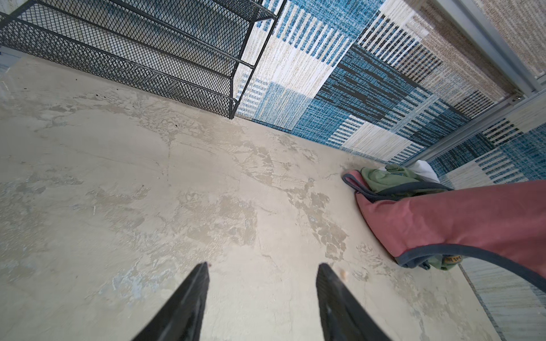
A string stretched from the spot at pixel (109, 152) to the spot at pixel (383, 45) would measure 578 millimeters.
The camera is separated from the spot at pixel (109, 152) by 308 millimeters.
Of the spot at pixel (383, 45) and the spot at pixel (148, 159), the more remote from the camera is the spot at pixel (383, 45).
